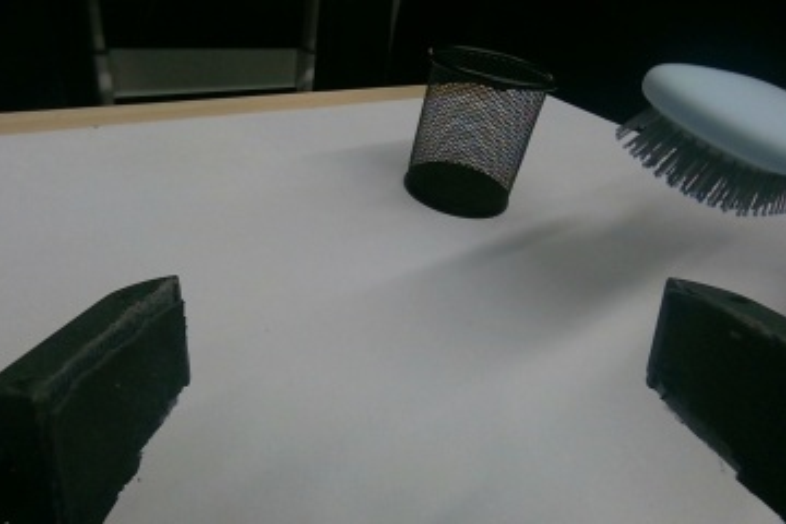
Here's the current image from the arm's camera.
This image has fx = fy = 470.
### Would you say the cup is wider than 160 mm? (Y/N)
N

### The cup, length end to end?
121 mm

### Depth of the cup from the viewer?
291 mm

